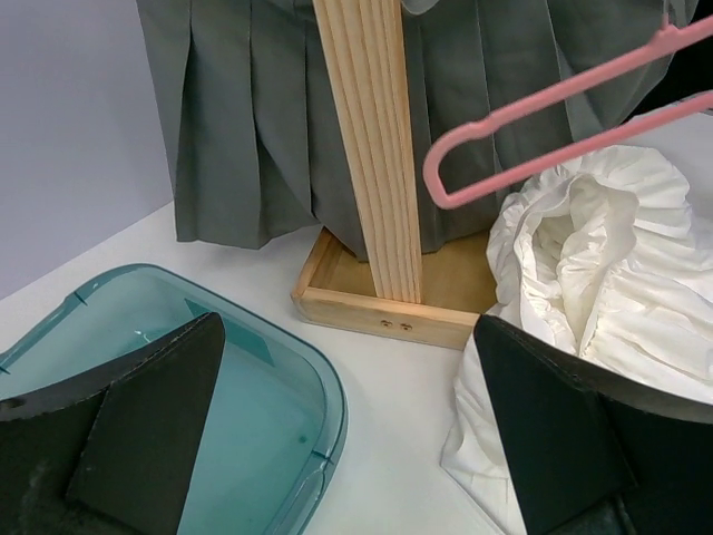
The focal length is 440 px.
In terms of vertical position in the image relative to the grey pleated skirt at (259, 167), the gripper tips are further down.
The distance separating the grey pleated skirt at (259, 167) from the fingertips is 11.7 in.
